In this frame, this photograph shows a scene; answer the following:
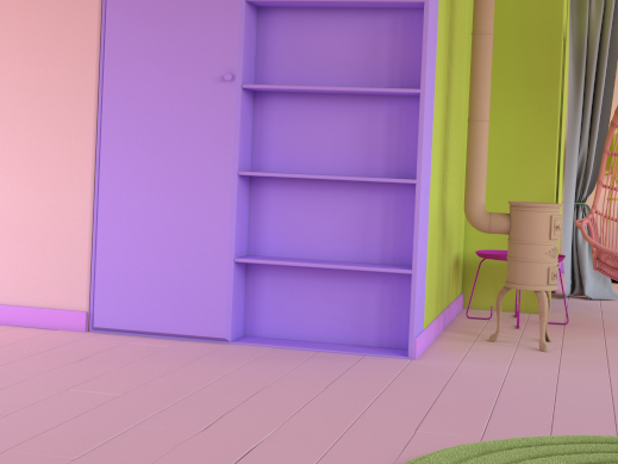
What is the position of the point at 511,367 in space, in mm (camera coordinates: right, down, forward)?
(1037, 693, 5424)

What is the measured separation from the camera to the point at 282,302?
5930mm

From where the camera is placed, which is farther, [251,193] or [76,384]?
[251,193]

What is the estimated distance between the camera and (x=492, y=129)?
24.7 feet

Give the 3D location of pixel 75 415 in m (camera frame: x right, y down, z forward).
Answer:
(-0.89, 0.70, 4.09)

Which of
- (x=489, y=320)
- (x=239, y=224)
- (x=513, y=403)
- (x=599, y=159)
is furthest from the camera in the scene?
(x=599, y=159)

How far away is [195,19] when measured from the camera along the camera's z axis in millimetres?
5704

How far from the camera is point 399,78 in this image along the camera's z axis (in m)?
5.70

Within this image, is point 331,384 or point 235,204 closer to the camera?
point 331,384

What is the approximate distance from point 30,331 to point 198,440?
243cm

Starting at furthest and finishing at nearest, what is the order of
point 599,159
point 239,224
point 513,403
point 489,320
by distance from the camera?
point 599,159 → point 489,320 → point 239,224 → point 513,403

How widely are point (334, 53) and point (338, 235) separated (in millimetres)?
1005

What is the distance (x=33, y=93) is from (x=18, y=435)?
2.73 meters

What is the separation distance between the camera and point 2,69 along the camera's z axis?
604 centimetres

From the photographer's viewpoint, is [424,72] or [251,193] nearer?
[424,72]

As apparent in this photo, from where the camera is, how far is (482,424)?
421cm

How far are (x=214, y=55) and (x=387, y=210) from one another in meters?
1.26

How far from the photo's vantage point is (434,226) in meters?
6.01

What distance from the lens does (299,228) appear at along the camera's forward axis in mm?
5883

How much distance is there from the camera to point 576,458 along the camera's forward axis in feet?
11.7

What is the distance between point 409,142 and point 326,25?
2.60 feet

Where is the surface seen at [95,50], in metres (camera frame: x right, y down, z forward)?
(-1.19, -1.01, 5.89)

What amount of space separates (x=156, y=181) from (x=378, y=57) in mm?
1391
